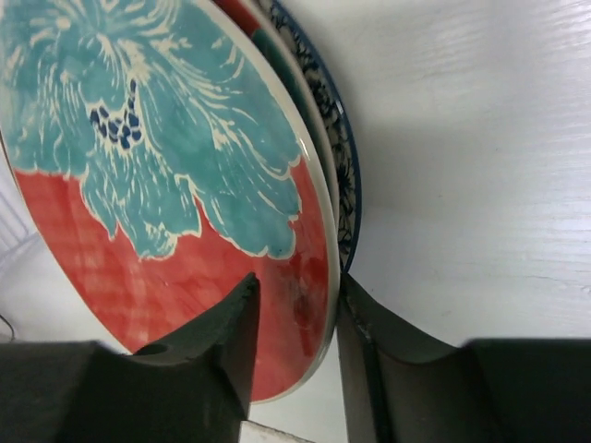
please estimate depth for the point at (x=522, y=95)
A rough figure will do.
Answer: Somewhere near 134mm.
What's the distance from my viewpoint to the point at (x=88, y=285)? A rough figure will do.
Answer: Somewhere near 237mm.
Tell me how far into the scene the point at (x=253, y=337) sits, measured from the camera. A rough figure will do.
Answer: About 127mm from the camera.
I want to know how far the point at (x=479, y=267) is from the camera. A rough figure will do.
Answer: 168mm.
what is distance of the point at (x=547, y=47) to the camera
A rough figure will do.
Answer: Approximately 125mm.
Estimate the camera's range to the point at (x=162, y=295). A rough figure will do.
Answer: 212mm, roughly.
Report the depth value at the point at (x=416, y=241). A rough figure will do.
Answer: Looks like 178mm.
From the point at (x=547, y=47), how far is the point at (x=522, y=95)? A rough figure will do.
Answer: About 16mm.
